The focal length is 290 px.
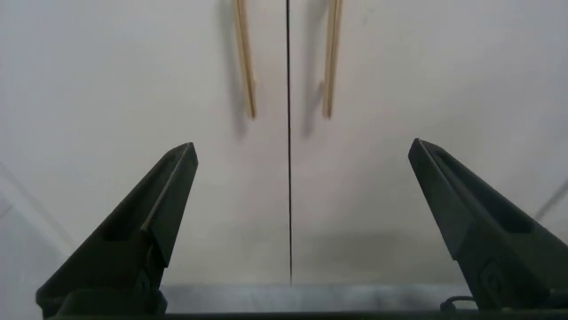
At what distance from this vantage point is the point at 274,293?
0.630 meters

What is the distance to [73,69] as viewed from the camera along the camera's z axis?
0.864ft

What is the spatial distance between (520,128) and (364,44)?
21.5 centimetres

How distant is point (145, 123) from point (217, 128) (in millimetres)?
77

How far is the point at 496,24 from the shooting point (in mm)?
244

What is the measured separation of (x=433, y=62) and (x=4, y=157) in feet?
1.563

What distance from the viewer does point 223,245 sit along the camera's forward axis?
0.479m

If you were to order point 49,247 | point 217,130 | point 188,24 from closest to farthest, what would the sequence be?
1. point 188,24
2. point 217,130
3. point 49,247

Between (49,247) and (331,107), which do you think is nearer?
(331,107)

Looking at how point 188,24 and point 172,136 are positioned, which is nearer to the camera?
point 188,24

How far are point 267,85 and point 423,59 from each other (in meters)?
0.147

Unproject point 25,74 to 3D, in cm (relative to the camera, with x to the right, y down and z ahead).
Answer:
(-24.1, -8.3, 26.4)

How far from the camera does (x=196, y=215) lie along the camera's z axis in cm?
42.1

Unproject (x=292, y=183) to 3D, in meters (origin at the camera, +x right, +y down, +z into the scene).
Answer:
(0.011, 0.027, 0.380)

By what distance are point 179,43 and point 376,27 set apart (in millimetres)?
170

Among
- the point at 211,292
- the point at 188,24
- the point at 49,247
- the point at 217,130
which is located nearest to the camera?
the point at 188,24

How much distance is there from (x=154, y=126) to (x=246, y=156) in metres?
0.106

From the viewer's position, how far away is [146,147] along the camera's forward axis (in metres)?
0.329

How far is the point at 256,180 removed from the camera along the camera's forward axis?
0.375 metres

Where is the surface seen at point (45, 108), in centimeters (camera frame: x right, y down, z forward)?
(-24.3, -5.6, 28.9)

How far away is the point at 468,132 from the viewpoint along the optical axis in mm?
325

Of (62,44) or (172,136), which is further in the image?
(172,136)

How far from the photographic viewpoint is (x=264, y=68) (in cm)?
27.0
